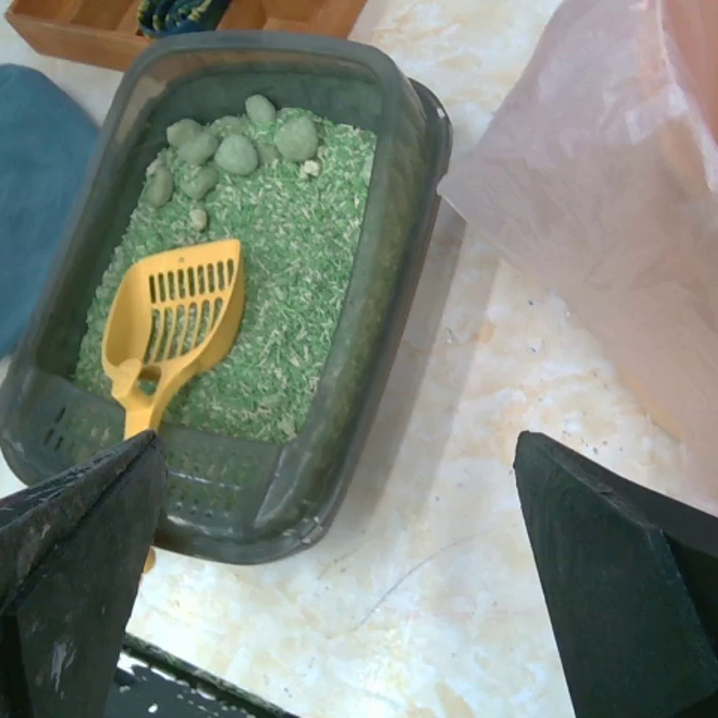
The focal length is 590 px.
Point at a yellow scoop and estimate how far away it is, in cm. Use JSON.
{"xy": [174, 317], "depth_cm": 43.3}
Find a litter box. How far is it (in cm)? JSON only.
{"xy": [250, 501], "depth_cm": 33.3}
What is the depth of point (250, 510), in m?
0.329
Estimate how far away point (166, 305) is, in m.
0.438
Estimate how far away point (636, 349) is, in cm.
26.5
